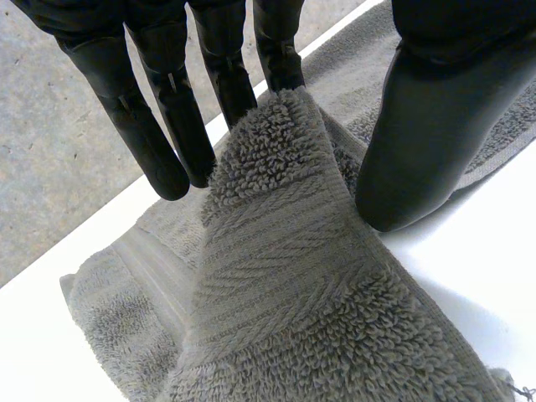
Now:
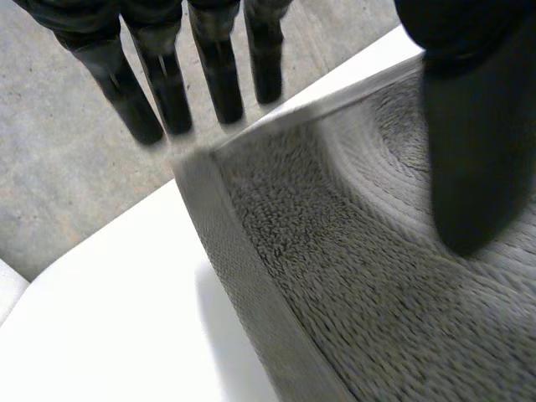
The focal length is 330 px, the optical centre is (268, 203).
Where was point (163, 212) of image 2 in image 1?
[57, 264]
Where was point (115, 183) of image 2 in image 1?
[14, 244]
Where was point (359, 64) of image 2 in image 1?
[216, 126]
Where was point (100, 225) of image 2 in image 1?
[3, 283]
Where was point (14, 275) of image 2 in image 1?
out of view
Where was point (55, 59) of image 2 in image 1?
out of view
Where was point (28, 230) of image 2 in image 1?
out of view
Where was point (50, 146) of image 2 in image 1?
out of view
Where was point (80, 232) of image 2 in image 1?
out of view
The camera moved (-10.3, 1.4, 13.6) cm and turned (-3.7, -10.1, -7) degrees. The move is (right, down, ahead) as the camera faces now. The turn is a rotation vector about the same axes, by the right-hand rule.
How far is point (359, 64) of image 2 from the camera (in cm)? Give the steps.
Match in image 1: (216, 126)
Lens distortion: small
Corrected for the turn = (216, 126) rotated by (3.7, 10.1, 7) degrees = (285, 102)
Parallax in x = 285 - 359 = -74 px
Pixels from centre = 285 - 268 = 17 px
Depth = (focal length · move right - pixels from centre · move ahead) / parallax = (330 · (-10.3) - 17 · 13.6) / (-74) = (-3399 - 231.2) / (-74) = -3630.2 / (-74) = 49.1 cm
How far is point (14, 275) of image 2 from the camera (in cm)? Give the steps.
Match in image 1: out of view, so can't triangulate
Estimated depth ≈ 45.4 cm
